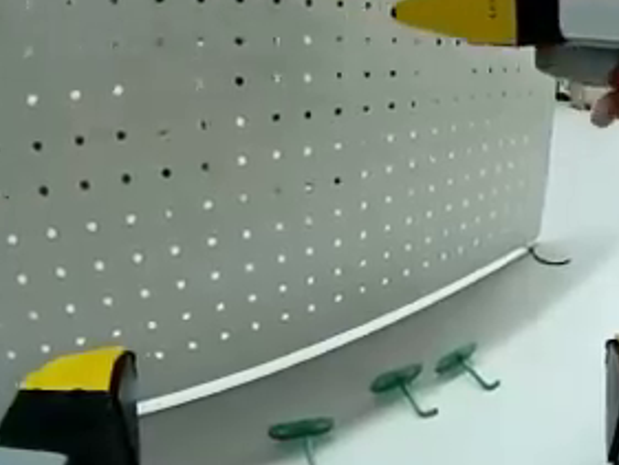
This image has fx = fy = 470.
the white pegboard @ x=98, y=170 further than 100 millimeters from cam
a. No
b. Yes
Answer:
b
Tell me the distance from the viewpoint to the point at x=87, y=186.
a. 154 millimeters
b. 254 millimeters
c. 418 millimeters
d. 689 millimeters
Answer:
b
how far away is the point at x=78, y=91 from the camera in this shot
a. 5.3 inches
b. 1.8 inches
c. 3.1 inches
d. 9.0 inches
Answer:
d
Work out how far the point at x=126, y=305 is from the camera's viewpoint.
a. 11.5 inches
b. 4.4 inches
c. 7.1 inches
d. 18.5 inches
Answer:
a
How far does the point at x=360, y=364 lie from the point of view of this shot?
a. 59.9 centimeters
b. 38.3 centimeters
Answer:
b
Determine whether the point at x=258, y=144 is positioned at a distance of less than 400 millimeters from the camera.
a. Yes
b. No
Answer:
a
